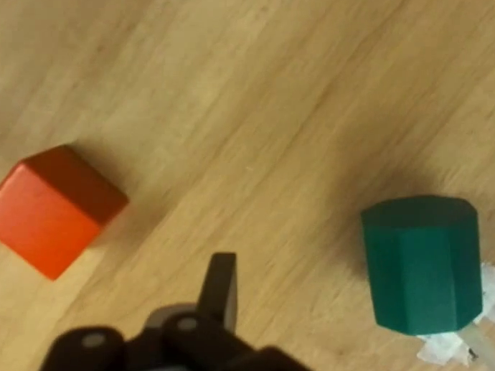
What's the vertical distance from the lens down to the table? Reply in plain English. It's 8 in up.
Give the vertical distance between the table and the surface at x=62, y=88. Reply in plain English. It's 0 in up.
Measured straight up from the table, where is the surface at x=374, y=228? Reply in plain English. Its height is 1 in.
